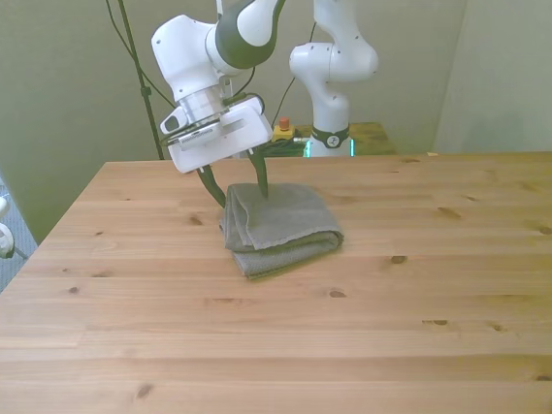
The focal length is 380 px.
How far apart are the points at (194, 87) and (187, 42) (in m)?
0.075
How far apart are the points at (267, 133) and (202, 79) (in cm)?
14.4
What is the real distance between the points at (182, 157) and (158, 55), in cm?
18.5
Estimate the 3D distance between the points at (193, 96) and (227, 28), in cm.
12.6
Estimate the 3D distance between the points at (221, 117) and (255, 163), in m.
0.102
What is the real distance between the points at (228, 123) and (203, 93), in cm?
6.8
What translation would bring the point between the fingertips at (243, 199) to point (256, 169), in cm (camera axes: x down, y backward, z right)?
-5.7, 4.0, 2.6
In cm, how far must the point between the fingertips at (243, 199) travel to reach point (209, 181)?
7.5
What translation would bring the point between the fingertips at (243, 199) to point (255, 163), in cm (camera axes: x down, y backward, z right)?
-6.7, 4.4, 2.5
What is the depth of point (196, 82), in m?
0.653
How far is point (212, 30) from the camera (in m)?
0.645
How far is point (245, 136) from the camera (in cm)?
68.2
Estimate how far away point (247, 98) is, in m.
0.673
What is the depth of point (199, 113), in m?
0.662
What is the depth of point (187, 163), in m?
0.729
